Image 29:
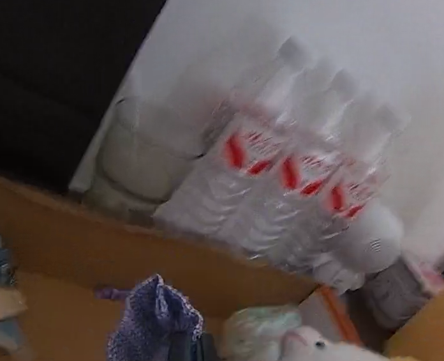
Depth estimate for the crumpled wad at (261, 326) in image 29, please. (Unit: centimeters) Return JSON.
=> {"result_cm": 34.9}
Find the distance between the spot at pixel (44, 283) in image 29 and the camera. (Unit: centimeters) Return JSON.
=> {"result_cm": 32.3}
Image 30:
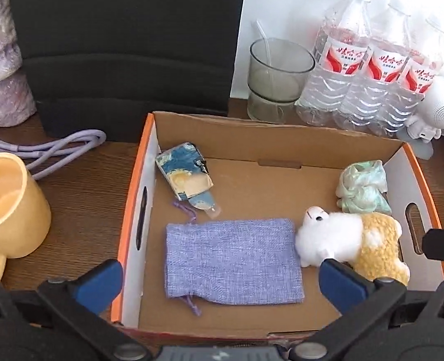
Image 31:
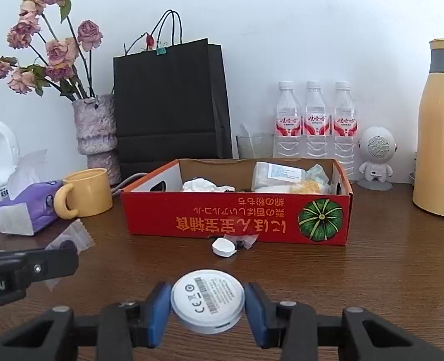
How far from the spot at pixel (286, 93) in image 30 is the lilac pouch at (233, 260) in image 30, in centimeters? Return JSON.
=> {"result_cm": 21.8}
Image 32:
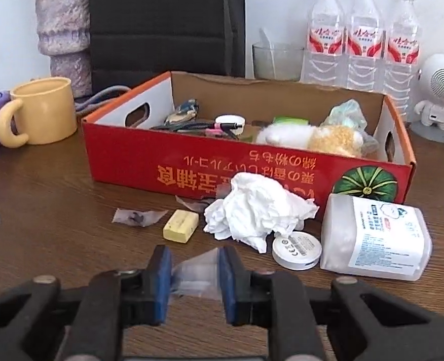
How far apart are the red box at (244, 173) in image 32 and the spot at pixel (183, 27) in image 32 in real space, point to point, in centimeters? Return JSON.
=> {"result_cm": 32.7}
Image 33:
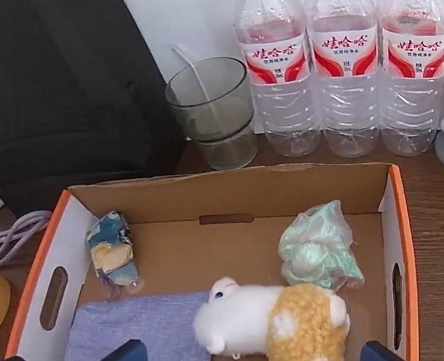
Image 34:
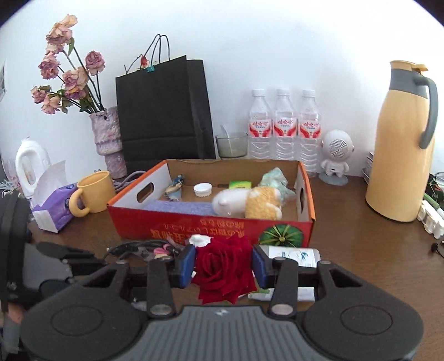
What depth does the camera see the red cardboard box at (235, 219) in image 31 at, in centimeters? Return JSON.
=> {"result_cm": 40.9}
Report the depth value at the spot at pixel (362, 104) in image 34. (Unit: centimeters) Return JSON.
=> {"result_cm": 40.9}
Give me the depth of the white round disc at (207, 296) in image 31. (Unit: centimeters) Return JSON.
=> {"result_cm": 12.9}
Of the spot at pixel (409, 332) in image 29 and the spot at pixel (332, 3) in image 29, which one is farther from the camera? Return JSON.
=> {"result": "spot at pixel (409, 332) in image 29"}
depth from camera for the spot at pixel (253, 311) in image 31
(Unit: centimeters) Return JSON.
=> {"result_cm": 10.7}
